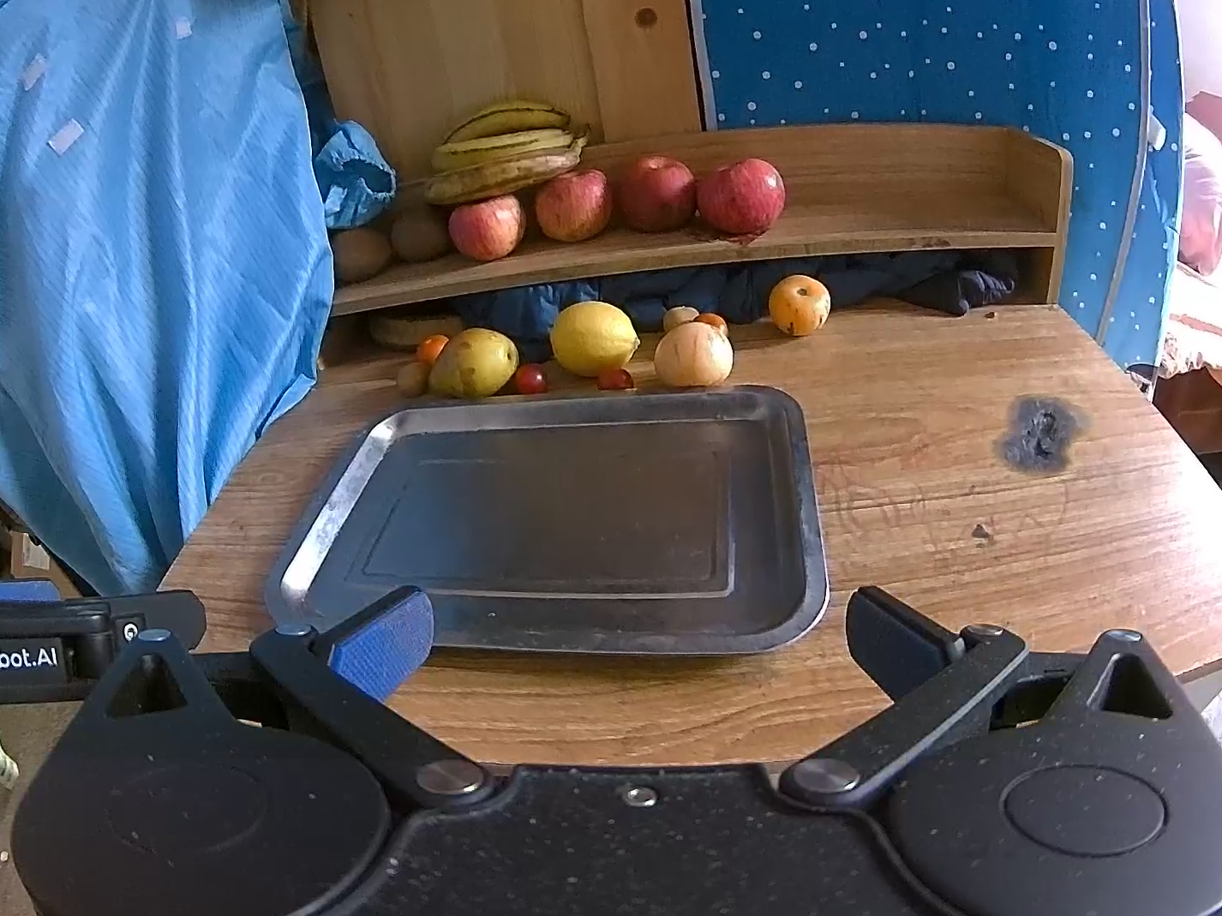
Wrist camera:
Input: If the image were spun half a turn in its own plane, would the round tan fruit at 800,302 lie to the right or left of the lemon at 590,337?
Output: Left.
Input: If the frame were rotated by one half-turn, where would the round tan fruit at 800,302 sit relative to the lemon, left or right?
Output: Left.
